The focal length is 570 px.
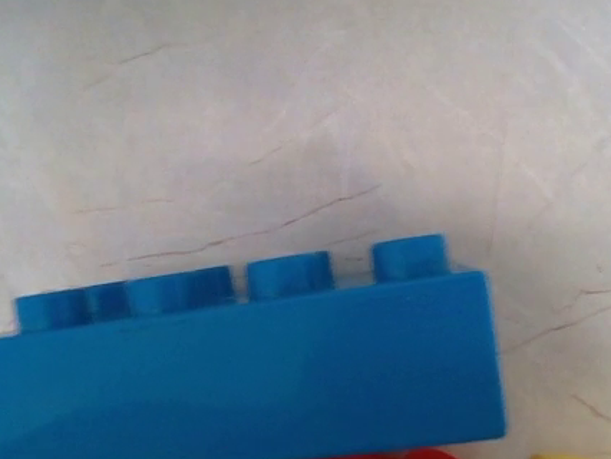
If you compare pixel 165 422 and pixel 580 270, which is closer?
pixel 165 422

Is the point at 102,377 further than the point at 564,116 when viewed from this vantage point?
No

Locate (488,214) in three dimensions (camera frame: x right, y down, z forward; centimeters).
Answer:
(3.0, -0.2, 9.1)

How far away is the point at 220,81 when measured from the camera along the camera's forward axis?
9.7cm

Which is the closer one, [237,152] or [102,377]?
[102,377]

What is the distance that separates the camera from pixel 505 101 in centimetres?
9.0

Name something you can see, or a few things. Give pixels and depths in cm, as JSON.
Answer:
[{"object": "tabletop", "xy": [300, 71], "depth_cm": 9.5}, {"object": "blue brick", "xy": [243, 386], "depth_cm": 6.4}]

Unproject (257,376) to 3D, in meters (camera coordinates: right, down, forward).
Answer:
(-0.006, 0.017, 0.064)

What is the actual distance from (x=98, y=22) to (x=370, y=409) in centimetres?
8.0

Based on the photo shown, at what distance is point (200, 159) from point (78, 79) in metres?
0.026

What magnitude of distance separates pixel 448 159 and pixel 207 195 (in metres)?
0.041

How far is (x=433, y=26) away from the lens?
0.303 ft

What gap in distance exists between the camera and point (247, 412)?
0.064 metres

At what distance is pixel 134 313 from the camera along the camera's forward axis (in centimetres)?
6.9

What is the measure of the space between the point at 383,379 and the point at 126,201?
5.9 cm

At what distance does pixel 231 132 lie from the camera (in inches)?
3.80

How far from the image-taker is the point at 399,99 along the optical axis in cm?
9.3

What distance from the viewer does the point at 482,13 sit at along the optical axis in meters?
0.091
